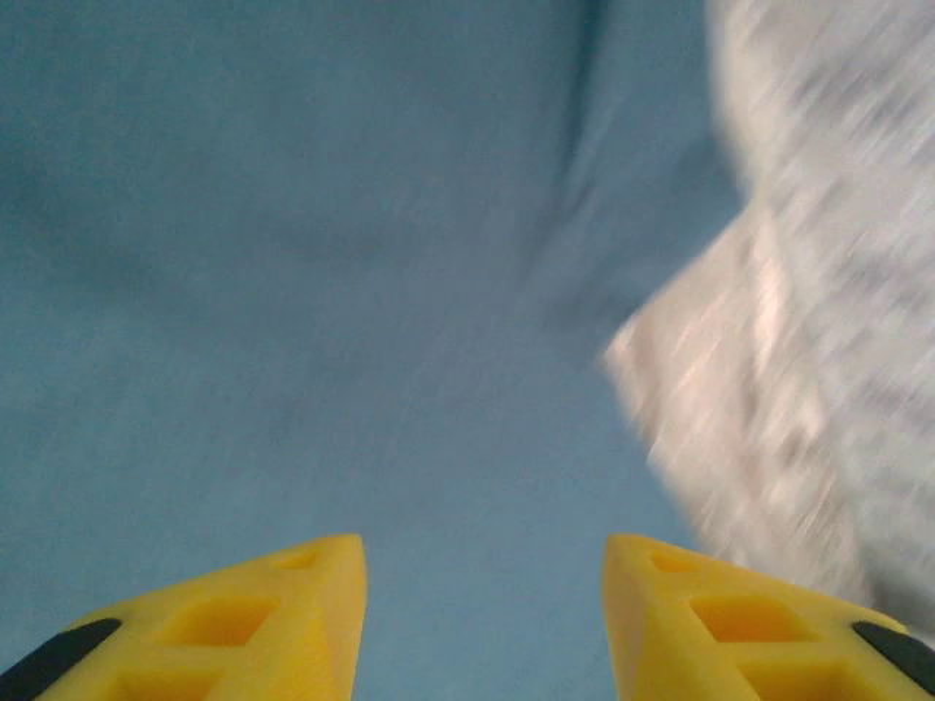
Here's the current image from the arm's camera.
### How far left or right of the fingertips is the blue cloth at column 329, row 244?
Left 5 centimetres

### Along the gripper's pointing direction, how far is the fingertip plane from the blue cloth at column 329, row 244?
11 centimetres

### Determine, in the wrist camera frame, whether the TCP must shift up or down to point straight at the blue cloth at column 329, row 244.
Up

